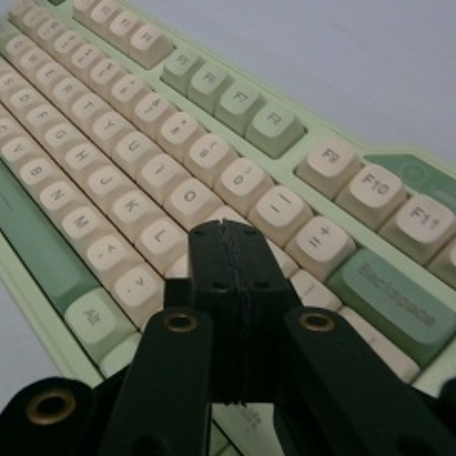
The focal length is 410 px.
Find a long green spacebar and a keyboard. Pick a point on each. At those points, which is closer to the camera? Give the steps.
Long green spacebar: at (63, 278), depth ≈ 15.4 cm
Keyboard: at (101, 137), depth ≈ 18.6 cm
Compare the depths: 15.4 < 18.6
Closer to the camera: long green spacebar
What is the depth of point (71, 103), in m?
0.203
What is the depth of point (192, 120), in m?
0.174
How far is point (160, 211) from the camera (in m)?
0.162
